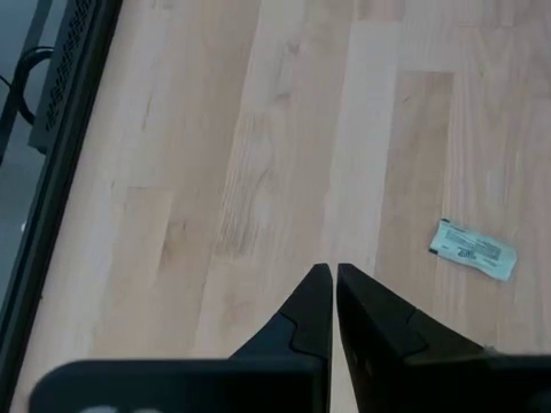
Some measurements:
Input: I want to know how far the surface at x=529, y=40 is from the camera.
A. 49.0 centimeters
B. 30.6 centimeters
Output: B
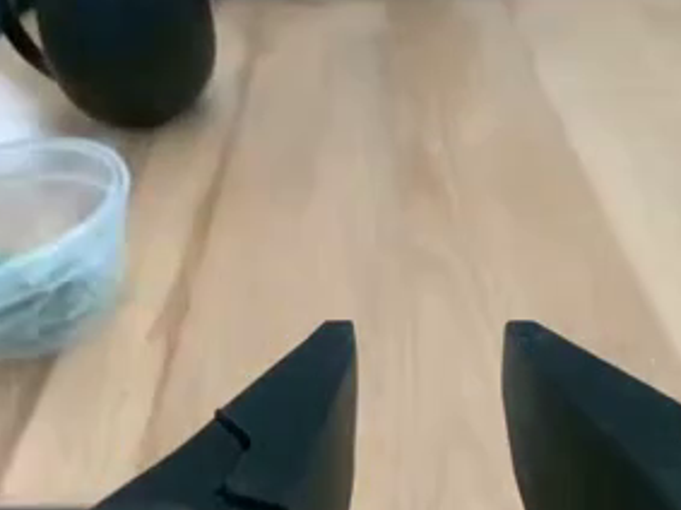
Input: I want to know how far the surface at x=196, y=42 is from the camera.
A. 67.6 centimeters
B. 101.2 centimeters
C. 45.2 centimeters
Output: C
